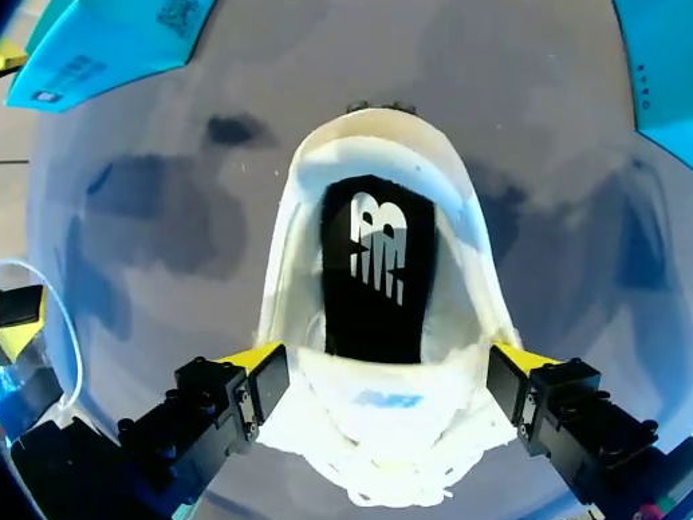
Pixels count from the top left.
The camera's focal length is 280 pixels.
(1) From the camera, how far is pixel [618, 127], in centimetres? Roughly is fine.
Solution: Looks like 13 centimetres.
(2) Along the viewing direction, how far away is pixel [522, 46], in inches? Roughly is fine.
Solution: Somewhere near 5 inches.
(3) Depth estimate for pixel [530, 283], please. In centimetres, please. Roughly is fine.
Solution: Pixel [530, 283] sits about 17 centimetres away.
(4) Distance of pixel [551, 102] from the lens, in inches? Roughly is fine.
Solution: Roughly 6 inches from the viewpoint.
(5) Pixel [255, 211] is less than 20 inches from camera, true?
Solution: Yes.
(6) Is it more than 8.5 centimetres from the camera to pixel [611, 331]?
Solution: Yes.
